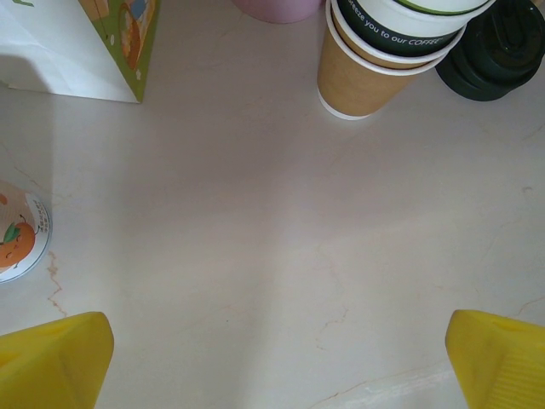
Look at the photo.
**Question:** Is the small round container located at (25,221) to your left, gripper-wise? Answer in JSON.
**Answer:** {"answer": true}

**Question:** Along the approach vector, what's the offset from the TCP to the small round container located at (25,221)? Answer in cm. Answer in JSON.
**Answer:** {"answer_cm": 12.8}

